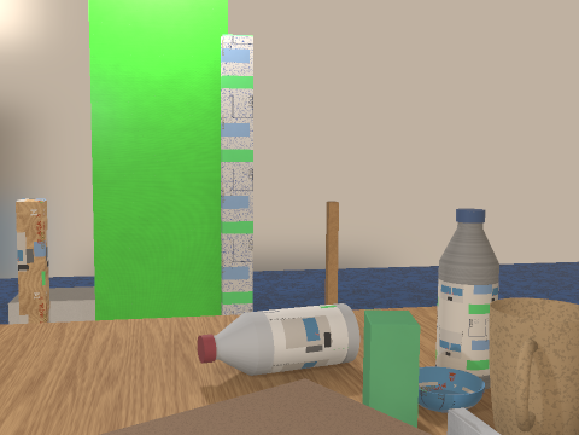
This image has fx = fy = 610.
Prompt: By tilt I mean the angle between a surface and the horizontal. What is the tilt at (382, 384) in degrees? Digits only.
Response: 90

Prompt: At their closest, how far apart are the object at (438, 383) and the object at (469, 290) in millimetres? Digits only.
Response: 7

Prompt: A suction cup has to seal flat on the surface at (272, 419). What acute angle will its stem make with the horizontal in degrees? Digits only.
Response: 90

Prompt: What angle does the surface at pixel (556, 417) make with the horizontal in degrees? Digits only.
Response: 83

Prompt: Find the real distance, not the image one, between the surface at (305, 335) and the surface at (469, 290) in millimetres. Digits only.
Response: 181

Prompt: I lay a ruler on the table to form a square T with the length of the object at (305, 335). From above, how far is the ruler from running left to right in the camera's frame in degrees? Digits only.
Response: 66

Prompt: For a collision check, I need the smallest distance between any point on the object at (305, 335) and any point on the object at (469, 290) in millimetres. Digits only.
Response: 84

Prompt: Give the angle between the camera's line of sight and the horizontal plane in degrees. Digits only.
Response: 5

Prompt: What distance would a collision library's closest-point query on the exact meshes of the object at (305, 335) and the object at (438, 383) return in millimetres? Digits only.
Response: 78

